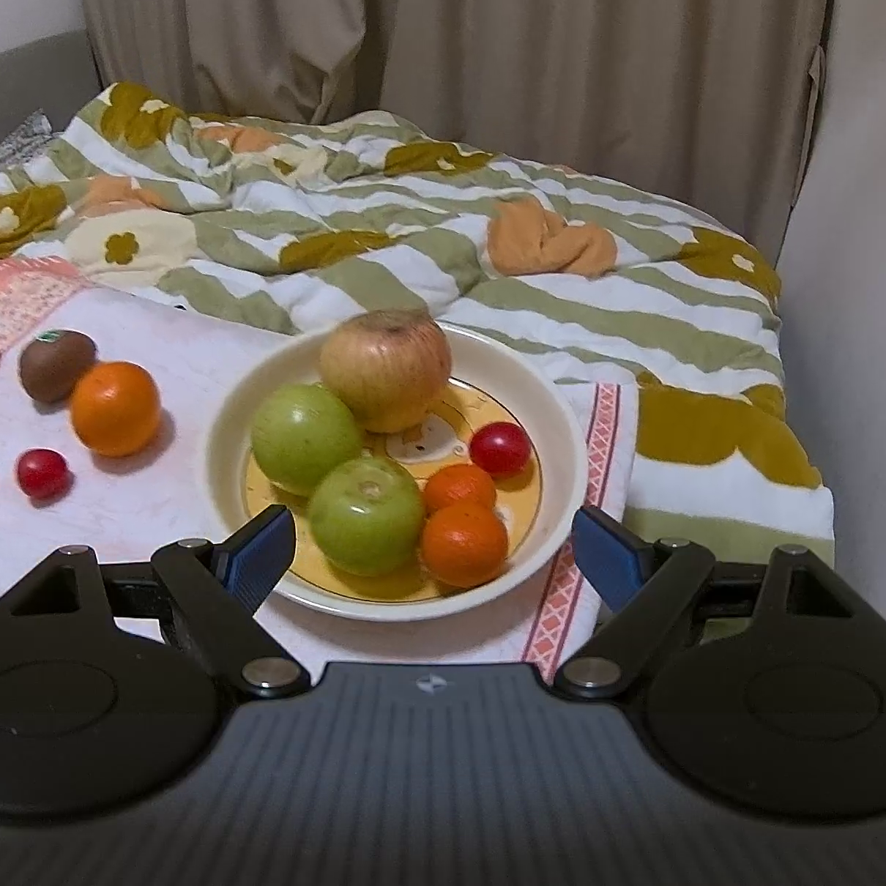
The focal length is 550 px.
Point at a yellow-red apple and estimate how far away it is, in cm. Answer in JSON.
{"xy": [387, 370], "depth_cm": 27.5}
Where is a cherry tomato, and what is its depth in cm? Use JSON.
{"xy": [499, 449], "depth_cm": 28.2}
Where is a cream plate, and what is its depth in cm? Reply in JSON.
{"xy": [561, 403], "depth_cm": 29.9}
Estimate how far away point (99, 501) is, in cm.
27.0
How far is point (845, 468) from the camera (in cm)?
64.8
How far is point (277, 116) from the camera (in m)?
1.37
